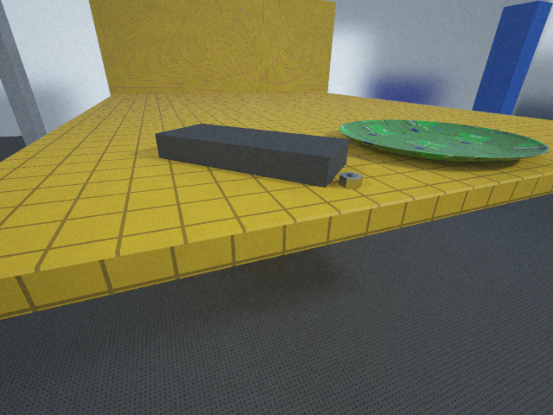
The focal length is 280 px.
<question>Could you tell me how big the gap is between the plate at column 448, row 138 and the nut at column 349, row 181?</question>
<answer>4 inches</answer>
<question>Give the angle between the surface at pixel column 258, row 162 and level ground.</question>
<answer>90 deg</answer>
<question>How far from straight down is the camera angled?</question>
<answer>64 deg</answer>
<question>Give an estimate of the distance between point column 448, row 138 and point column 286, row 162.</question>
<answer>14 inches</answer>
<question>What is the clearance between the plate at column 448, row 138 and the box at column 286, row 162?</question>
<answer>2 inches</answer>
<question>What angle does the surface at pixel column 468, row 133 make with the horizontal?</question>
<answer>19 deg</answer>
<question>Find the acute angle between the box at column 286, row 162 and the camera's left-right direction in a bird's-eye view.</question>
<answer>25 deg</answer>
